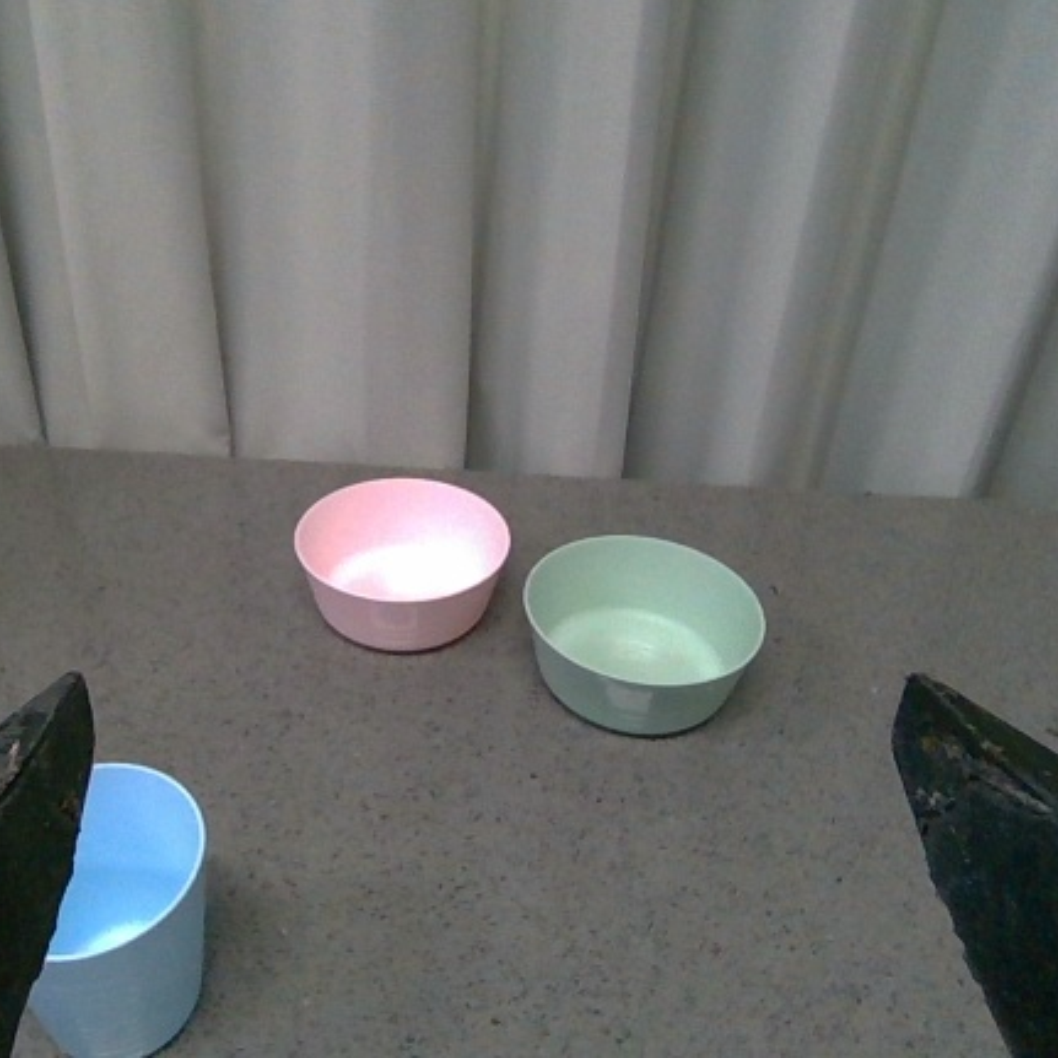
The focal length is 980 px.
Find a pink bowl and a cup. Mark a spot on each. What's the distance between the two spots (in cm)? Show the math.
Pink bowl: at (401, 553), depth: about 59.7 cm
Cup: at (116, 985), depth: about 30.3 cm
Gap in the image plane: about 14.5 cm
Depth gap = 59.7 - 30.3 = 29.4 cm
Distance = sqrt(gap in the image plane^2 + depth gap^2) = sqrt(14.5^2 + 29.4^2) = 32.8 cm
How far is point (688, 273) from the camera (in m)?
0.65
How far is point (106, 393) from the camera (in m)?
0.70
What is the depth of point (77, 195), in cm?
61.4
